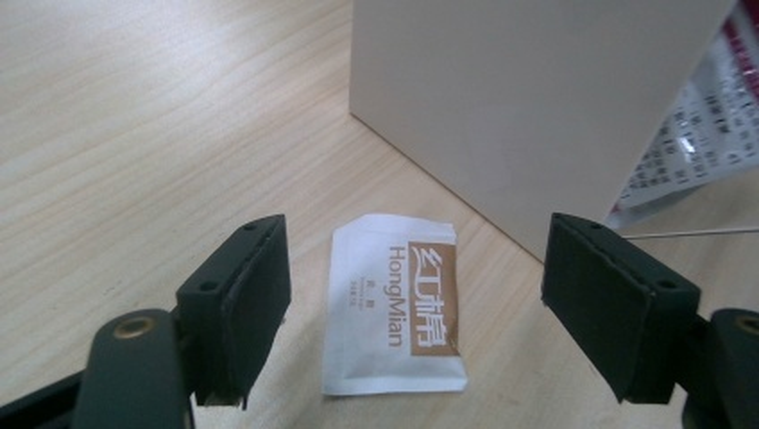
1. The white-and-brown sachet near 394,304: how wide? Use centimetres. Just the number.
4.9
